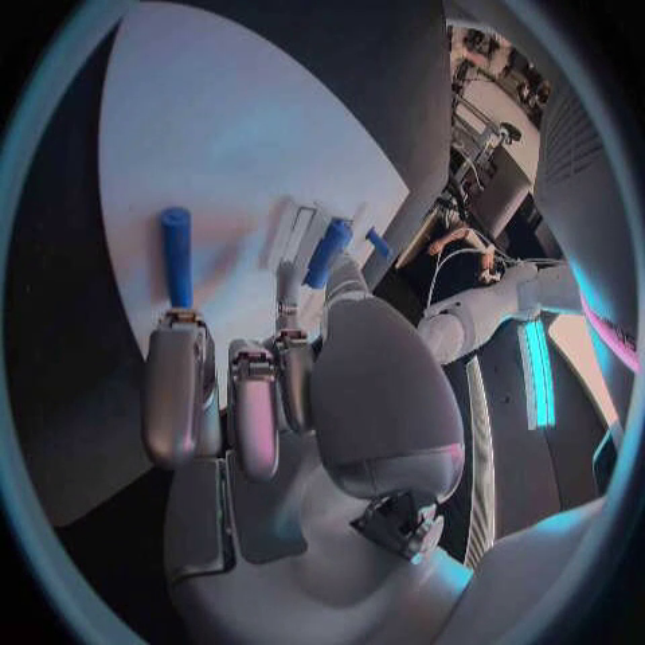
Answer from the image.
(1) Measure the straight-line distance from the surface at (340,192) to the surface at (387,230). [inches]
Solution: approximately 9.2 inches
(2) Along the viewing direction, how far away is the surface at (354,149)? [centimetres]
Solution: approximately 12.7 centimetres
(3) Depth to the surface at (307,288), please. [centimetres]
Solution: approximately 24.4 centimetres
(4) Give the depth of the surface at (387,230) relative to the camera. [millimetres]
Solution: approximately 346 millimetres
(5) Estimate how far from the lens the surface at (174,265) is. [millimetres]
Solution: approximately 71 millimetres
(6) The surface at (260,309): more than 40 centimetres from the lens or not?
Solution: no
